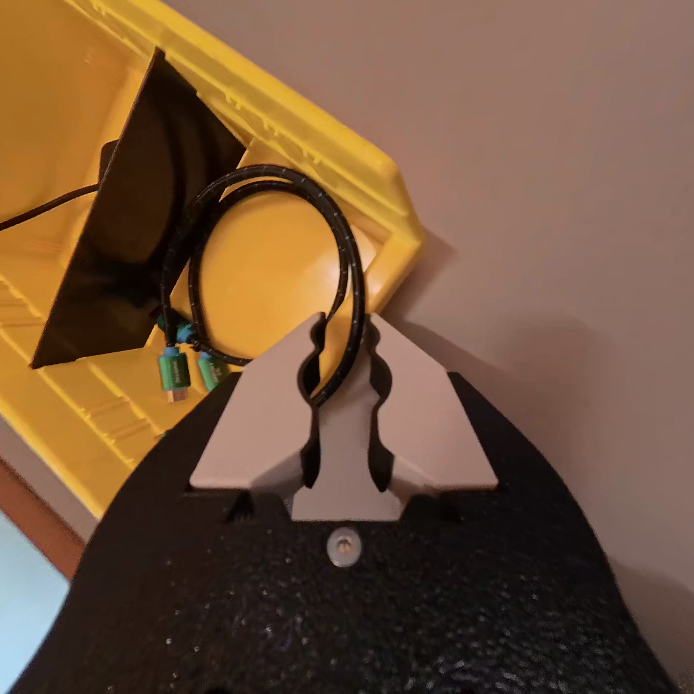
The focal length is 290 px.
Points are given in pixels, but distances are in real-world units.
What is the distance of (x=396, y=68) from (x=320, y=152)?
0.401ft

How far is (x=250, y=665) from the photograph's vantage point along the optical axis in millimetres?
38

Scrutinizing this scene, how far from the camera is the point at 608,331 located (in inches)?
6.54

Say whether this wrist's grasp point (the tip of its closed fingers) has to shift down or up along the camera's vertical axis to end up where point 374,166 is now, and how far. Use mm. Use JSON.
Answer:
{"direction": "up", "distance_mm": 44}

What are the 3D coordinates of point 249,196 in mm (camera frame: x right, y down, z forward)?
(-72, -110, 214)

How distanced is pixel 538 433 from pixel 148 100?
0.284 meters

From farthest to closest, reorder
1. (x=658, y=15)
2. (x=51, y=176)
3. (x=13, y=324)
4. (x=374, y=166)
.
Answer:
(x=51, y=176)
(x=13, y=324)
(x=658, y=15)
(x=374, y=166)

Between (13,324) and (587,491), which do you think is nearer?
(587,491)

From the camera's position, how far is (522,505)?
6.0cm

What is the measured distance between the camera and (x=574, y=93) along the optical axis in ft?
0.519

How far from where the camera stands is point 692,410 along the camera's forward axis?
15.9 centimetres

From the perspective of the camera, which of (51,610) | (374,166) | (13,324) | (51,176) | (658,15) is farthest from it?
(51,610)

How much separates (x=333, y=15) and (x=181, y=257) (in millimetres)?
190

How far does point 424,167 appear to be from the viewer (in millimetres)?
183

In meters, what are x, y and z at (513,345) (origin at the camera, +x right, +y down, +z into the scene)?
(0.103, -0.001, 0.181)

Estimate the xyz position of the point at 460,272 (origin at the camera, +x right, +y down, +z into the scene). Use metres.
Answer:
(0.072, -0.047, 0.184)

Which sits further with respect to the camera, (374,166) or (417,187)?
(417,187)

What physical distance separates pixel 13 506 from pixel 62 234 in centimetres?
30.5

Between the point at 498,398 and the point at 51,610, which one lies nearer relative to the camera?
the point at 498,398

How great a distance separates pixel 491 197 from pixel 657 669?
19.5cm

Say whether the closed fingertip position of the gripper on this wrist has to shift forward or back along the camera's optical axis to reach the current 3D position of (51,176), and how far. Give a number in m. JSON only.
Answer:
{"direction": "forward", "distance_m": 0.083}

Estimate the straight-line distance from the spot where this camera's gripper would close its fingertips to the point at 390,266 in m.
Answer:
0.034

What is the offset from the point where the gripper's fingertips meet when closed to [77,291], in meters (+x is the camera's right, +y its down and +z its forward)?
(-0.165, -0.019, 0.025)

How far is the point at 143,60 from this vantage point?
197 mm

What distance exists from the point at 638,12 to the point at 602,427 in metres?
0.218

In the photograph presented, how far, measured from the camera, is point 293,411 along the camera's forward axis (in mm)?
81

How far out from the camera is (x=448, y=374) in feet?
0.313
